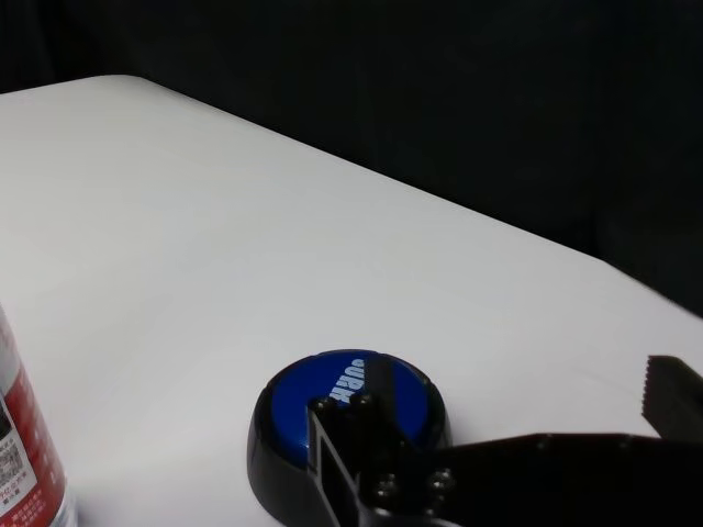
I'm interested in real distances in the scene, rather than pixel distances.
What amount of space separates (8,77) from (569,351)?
74.9 centimetres

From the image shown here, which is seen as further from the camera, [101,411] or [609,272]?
[609,272]

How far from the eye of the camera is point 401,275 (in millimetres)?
423

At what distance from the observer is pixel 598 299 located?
15.70 inches

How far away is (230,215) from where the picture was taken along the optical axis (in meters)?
0.497

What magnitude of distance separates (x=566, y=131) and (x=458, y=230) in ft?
0.322

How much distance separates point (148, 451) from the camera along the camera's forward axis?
0.295m

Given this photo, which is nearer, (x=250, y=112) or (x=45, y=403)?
(x=45, y=403)

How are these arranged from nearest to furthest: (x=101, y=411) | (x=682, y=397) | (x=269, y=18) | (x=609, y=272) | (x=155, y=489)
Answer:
(x=682, y=397)
(x=155, y=489)
(x=101, y=411)
(x=609, y=272)
(x=269, y=18)

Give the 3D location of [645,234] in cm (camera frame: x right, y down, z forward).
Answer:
(17.0, -2.3, 40.2)

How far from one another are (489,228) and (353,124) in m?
0.156

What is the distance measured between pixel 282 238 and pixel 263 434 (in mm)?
221

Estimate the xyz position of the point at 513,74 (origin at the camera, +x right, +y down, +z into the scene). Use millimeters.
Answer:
(97, -127, 428)

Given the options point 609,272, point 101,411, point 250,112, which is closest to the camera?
point 101,411

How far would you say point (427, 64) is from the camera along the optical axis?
46.6cm

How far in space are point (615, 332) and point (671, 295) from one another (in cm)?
5.3

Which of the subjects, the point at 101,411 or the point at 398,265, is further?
the point at 398,265

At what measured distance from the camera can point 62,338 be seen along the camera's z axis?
1.205 feet

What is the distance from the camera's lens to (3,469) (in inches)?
7.71

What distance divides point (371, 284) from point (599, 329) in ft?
0.441

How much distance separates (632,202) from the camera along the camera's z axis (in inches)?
16.00

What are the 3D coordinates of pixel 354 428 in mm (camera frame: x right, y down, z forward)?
(-2, 32, 138)

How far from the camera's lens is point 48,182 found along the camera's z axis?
1.803 feet
